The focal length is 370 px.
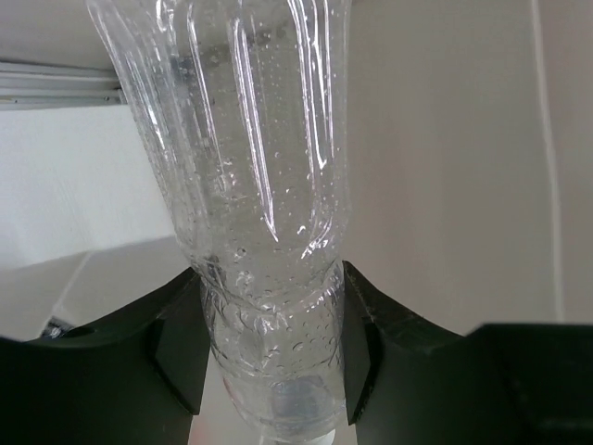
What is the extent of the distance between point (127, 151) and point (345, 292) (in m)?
0.52

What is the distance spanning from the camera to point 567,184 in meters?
0.38

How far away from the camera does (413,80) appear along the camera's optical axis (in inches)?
16.92

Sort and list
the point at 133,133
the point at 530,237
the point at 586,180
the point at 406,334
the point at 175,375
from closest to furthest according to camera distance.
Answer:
the point at 406,334 < the point at 175,375 < the point at 586,180 < the point at 530,237 < the point at 133,133

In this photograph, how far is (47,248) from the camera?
0.44 metres

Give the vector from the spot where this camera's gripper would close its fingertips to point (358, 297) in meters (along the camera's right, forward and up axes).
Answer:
(0.025, -0.048, -0.003)

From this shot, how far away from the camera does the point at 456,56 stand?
0.40 m

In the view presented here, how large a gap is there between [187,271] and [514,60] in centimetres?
41.2

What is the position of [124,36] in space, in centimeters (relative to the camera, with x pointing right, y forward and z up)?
(-5.2, 11.4, 6.0)

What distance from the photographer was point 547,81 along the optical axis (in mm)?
367

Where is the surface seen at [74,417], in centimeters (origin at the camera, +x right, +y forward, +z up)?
(-3.6, 5.9, -3.2)

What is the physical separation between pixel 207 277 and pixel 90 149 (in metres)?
0.46

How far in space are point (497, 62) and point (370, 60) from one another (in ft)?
0.46

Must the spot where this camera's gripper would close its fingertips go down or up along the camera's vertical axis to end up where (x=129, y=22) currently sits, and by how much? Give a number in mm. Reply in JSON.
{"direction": "up", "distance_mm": 80}

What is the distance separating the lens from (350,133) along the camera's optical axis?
489mm

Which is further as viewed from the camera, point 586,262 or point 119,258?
point 119,258

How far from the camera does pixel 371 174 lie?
1.614ft

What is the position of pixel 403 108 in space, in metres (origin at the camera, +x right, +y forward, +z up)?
(0.140, 0.445, 0.145)

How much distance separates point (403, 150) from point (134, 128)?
404mm

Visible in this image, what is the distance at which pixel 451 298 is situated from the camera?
0.49 meters

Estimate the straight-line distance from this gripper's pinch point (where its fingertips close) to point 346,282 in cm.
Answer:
3.7

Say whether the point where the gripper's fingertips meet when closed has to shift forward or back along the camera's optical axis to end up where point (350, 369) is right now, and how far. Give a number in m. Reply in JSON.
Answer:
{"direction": "back", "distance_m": 0.035}

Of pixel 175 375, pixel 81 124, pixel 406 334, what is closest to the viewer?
pixel 406 334

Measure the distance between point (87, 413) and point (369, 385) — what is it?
0.193 feet

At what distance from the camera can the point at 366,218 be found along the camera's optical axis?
0.51 metres

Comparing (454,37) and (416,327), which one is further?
(454,37)

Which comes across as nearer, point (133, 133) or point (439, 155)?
point (439, 155)
